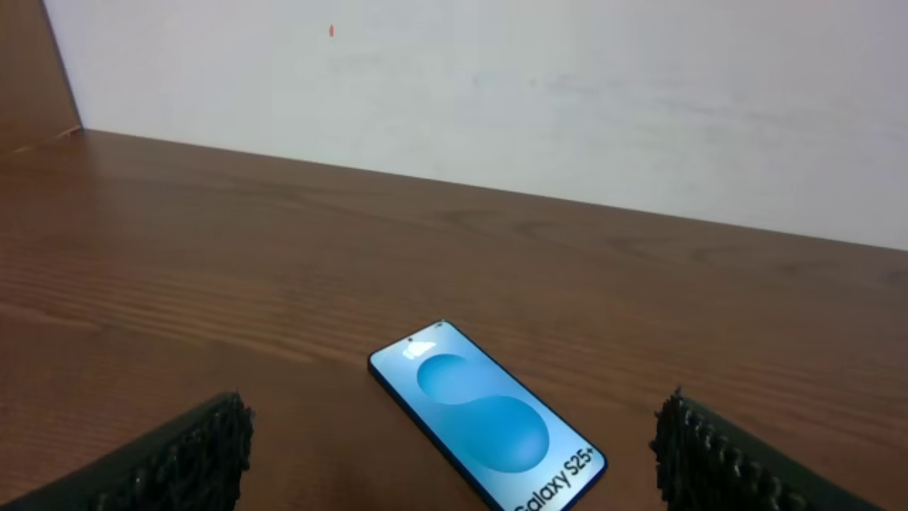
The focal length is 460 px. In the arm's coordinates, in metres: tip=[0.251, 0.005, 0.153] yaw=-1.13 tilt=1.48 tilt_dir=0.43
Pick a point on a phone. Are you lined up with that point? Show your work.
Phone: pixel (531, 466)
Where the gripper would land if lowered straight down: below the picture
Error right in the picture ≈ 0.063 m
Error up in the picture ≈ 0.099 m
Picture right, in the arm's axes = (cos(yaw), sin(yaw)) = (cos(-1.13), sin(-1.13)) = (0.427, -0.904)
Picture up, in the arm's axes = (-sin(yaw), cos(yaw)) = (0.904, 0.427)
Move = error right × picture right + error up × picture up = 0.063 × (0.427, -0.904) + 0.099 × (0.904, 0.427) = (0.116, -0.015) m
Goal = tip + move = (0.251, 0.005) + (0.116, -0.015) = (0.367, -0.010) m
Distance to move = √(0.116² + (-0.015)²) = 0.117 m
Lined up (within 0.02 m)? 0.117 ≥ 0.02, so no
